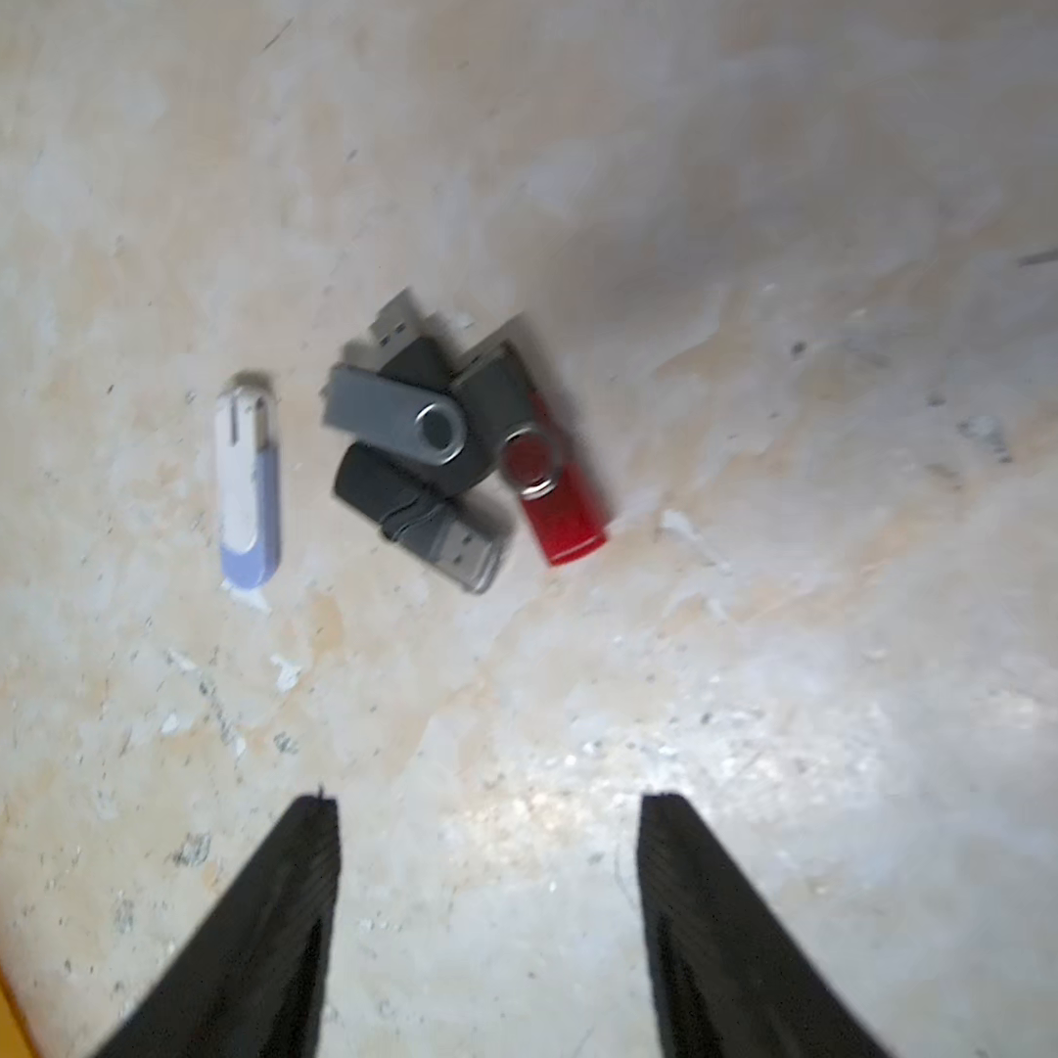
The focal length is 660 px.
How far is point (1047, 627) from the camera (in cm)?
13.8
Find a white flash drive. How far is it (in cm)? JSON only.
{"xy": [245, 407], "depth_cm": 20.0}
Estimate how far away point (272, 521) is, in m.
0.207
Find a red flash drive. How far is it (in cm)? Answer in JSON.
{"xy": [499, 399], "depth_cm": 16.7}
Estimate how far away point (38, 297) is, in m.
0.241
